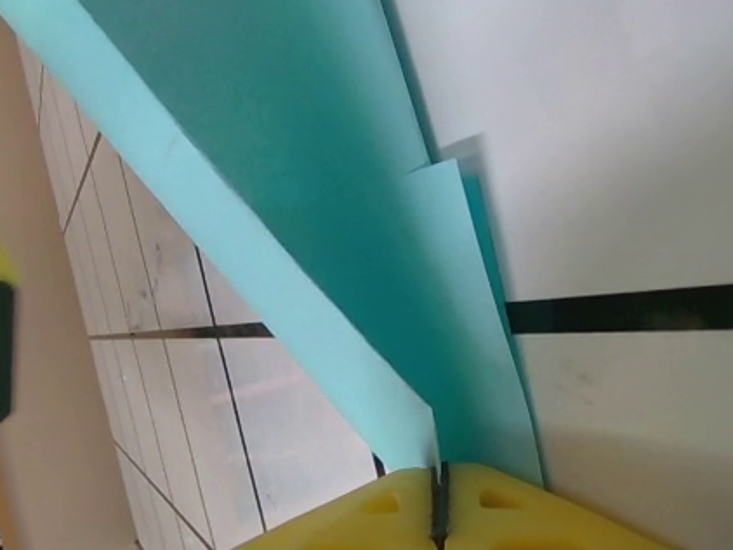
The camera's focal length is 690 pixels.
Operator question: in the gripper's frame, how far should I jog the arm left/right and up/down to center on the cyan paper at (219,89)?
0.030 metres left and 0.051 metres up
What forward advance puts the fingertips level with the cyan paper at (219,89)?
0.024 metres
